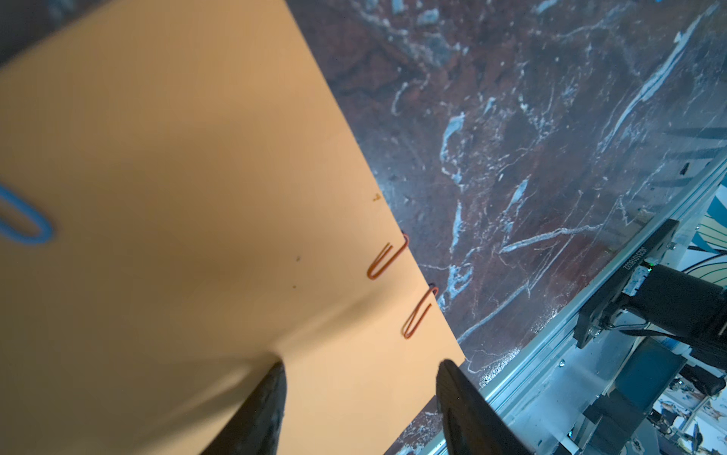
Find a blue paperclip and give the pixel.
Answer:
(24, 220)

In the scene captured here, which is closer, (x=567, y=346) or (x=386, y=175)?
(x=386, y=175)

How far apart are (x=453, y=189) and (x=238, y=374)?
0.339 feet

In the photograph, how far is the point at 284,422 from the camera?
0.108 meters

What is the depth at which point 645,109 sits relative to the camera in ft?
0.568

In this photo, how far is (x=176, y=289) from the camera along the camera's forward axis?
67 mm

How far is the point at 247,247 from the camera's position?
72mm

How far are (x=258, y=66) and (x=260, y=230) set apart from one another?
0.038 m

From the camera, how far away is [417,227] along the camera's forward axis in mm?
104

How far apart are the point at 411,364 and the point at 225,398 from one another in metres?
0.094

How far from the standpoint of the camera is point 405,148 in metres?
0.087

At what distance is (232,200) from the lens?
0.066 meters

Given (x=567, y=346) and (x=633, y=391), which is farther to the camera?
(x=633, y=391)

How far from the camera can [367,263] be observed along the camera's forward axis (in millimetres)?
97

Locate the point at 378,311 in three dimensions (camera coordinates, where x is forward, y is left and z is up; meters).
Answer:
(0.111, -0.007, -0.035)

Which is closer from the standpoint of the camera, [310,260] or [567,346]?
[310,260]

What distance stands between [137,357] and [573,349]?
42.5cm

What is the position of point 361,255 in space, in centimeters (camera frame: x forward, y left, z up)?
(9.4, 0.1, -1.0)
